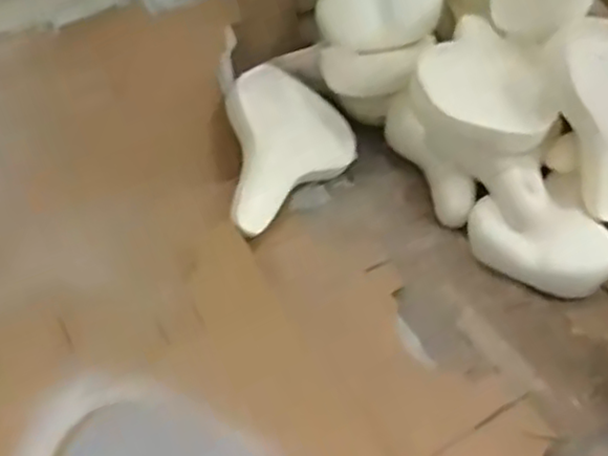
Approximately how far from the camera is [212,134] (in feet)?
3.391

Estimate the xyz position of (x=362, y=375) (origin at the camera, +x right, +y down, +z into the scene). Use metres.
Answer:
(0.066, 0.168, 0.807)

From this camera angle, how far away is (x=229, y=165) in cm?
105.0

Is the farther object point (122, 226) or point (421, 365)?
point (122, 226)

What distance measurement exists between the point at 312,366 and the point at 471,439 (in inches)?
7.63

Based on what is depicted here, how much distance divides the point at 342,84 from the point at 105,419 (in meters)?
0.566

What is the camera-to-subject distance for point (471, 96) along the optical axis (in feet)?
3.197

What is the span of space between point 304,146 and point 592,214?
40.9 cm

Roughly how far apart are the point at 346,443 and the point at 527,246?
1.156ft

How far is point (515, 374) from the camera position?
84.1 cm

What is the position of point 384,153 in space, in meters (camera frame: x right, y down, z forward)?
(0.125, -0.116, 1.115)

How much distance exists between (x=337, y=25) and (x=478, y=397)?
0.626 metres

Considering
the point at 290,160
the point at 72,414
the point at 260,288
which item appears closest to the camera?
the point at 72,414

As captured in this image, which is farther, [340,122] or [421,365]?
[340,122]

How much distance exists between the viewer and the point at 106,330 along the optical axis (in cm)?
84.2

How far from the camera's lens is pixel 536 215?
35.67 inches

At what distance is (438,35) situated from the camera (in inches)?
47.44

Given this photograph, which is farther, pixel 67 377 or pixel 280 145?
pixel 280 145

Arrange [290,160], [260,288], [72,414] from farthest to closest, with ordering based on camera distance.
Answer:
[290,160]
[260,288]
[72,414]

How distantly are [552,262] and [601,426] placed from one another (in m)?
0.205

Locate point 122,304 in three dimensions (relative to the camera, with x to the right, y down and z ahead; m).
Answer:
(-0.216, 0.091, 0.856)

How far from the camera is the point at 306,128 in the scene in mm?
1037

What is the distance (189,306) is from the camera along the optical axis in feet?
2.835
